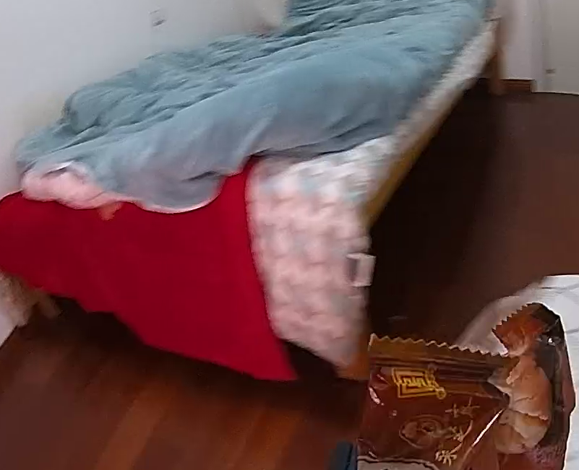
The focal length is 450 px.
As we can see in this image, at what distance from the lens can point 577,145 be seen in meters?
1.585

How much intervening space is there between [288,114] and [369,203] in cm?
19.0

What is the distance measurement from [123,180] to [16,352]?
3.878ft

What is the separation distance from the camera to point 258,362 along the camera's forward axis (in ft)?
2.901

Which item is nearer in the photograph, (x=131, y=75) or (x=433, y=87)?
(x=433, y=87)

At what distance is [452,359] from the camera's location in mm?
105

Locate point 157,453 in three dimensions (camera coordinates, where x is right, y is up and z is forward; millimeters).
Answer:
(-332, -478, 913)

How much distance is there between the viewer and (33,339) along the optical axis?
5.046 ft

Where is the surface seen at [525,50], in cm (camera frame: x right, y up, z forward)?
(121.0, 110.9, 208.6)

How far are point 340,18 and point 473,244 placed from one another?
1.402 m

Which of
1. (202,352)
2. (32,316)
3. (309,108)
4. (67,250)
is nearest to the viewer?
(309,108)

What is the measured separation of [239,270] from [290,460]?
0.385m

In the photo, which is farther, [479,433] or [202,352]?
[202,352]

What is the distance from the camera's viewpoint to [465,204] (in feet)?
4.485

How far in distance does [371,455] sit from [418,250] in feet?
3.900

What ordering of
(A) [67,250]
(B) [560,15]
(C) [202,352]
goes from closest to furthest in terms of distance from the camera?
(C) [202,352]
(A) [67,250]
(B) [560,15]

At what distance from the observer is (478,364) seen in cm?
10.3

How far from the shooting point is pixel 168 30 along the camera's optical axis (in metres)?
2.213

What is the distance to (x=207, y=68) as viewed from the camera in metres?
1.839

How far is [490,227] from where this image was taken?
1234mm

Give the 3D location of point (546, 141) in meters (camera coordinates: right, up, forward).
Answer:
(1.063, 0.457, 1.661)

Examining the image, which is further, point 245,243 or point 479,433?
point 245,243

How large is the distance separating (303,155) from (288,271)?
0.188m
